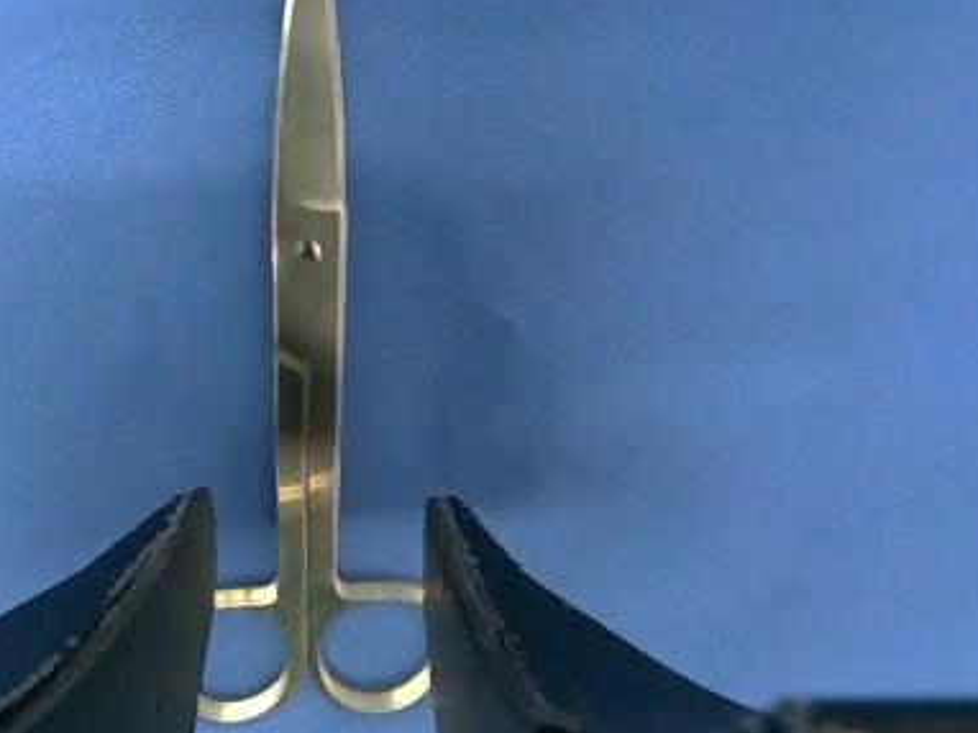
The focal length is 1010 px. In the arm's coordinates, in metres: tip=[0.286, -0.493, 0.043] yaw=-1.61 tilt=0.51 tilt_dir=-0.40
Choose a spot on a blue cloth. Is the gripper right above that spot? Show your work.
Blue cloth: at (766, 126)
Going straight down, the gripper lands at: (306, 460)
Offset right in the picture ≈ 0.070 m
Offset up in the picture ≈ 0.052 m
Picture right, in the arm's axes = (cos(yaw), sin(yaw)) = (cos(-1.61), sin(-1.61)) = (-0.039, -0.999)
Picture up, in the arm's axes = (-sin(yaw), cos(yaw)) = (0.999, -0.039)
Move = offset right * picture right + offset up * picture up = 0.070 * (-0.039, -0.999) + 0.052 * (0.999, -0.039) = (0.049, -0.072) m
New position = tip + move = (0.286, -0.493) + (0.049, -0.072) = (0.335, -0.565) m
Distance to move = sqrt(0.049^2 + (-0.072)^2) = 0.087 m
Lined up (within 0.02 m)? 0.087 >= 0.02, so no
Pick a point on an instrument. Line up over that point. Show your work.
Instrument: at (305, 595)
Going straight down, the gripper lands at: (306, 460)
Offset right in the picture ≈ 0.000 m
Offset up in the picture ≈ -0.027 m
Picture right, in the arm's axes = (cos(yaw), sin(yaw)) = (cos(-1.61), sin(-1.61)) = (-0.039, -0.999)
Picture up, in the arm's axes = (-sin(yaw), cos(yaw)) = (0.999, -0.039)
Move = offset right * picture right + offset up * picture up = 0.000 * (-0.039, -0.999) + (-0.027) * (0.999, -0.039) = (-0.027, 0.001) m
New position = tip + move = (0.286, -0.493) + (-0.027, 0.001) = (0.259, -0.492) m
Distance to move = sqrt((-0.027)^2 + 0.001^2) = 0.027 m
Lined up to begin with (within 0.02 m)? 0.027 >= 0.02, so no
